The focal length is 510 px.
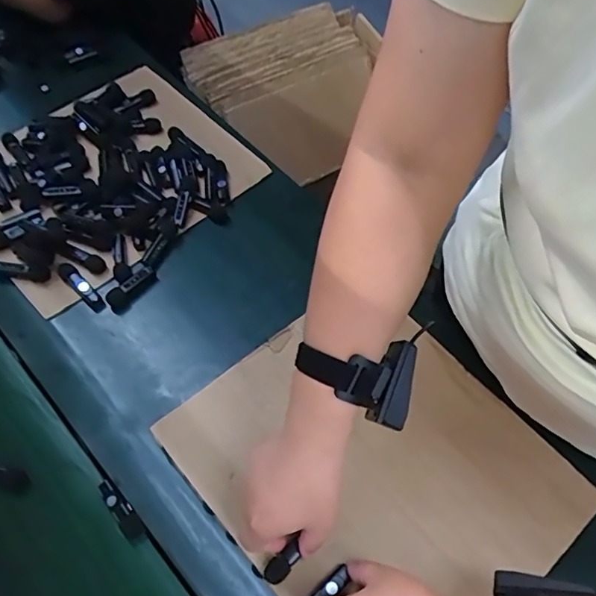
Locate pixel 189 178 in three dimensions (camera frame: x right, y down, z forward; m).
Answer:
(-0.138, -0.151, 0.679)

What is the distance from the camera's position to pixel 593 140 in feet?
0.731

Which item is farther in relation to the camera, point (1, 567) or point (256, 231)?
point (256, 231)

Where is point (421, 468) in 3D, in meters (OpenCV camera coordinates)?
(0.128, 0.176, 0.510)

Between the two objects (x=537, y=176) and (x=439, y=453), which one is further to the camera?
(x=439, y=453)

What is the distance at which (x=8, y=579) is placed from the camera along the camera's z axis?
1.482 ft

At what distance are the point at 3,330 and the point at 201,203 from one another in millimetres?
282

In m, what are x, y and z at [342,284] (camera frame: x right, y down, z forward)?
(0.032, -0.009, 0.359)

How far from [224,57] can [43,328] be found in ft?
1.922

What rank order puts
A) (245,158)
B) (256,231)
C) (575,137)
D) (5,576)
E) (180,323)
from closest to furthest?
(575,137) < (5,576) < (180,323) < (256,231) < (245,158)

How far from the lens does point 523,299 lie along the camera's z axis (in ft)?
1.343

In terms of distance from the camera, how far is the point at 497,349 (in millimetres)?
477

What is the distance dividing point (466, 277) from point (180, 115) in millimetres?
497

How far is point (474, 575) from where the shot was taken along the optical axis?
1.474 feet

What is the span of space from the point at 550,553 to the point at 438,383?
0.630 feet

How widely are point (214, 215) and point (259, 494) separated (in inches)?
15.68

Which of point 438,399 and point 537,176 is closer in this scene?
point 537,176

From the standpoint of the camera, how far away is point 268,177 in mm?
718

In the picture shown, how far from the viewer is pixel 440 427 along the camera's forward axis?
53.0cm

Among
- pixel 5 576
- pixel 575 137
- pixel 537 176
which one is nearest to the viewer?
pixel 575 137

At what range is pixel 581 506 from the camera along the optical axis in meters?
0.478

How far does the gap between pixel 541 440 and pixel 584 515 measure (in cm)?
8.1

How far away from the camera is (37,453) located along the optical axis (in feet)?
1.733
